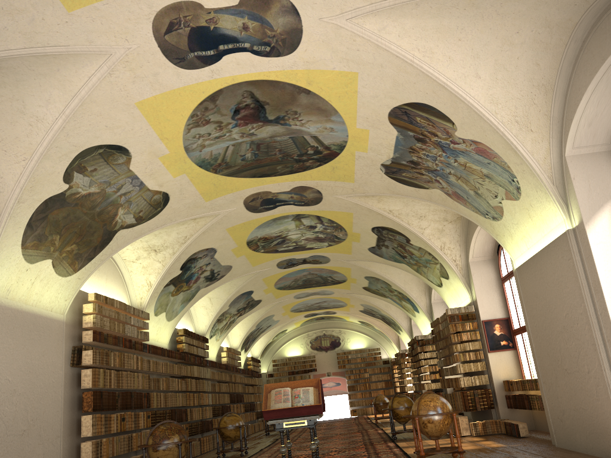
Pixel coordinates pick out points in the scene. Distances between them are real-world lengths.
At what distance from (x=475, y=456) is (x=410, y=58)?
830 cm

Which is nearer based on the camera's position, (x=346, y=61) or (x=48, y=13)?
(x=48, y=13)

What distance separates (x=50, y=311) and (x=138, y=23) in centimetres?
744

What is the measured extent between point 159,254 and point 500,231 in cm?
1038

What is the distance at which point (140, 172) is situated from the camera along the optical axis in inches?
476

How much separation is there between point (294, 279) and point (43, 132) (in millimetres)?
18430

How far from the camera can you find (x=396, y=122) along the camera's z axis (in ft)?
36.6

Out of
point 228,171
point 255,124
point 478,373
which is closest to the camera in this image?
point 255,124

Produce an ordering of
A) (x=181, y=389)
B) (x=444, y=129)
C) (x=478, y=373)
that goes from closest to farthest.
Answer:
(x=444, y=129)
(x=478, y=373)
(x=181, y=389)

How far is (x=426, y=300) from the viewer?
2476cm

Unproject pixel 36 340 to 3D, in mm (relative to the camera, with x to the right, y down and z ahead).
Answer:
(-5976, 2252, 11761)

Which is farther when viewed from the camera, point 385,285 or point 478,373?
point 385,285

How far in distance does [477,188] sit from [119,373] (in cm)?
1052

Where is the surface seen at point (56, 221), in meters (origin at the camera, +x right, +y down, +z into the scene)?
(-5.36, -0.39, 11.40)

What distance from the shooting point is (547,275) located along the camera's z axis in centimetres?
1080

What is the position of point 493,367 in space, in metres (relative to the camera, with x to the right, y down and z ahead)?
(5.72, 3.89, 16.13)

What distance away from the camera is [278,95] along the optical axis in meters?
10.7

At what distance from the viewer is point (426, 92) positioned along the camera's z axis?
32.0 feet

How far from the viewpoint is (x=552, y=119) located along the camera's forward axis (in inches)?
375

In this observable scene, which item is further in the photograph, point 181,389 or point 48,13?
point 181,389

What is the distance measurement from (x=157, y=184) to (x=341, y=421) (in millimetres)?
24377

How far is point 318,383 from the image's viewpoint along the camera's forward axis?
11.5 m

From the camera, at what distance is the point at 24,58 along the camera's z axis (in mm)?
8036
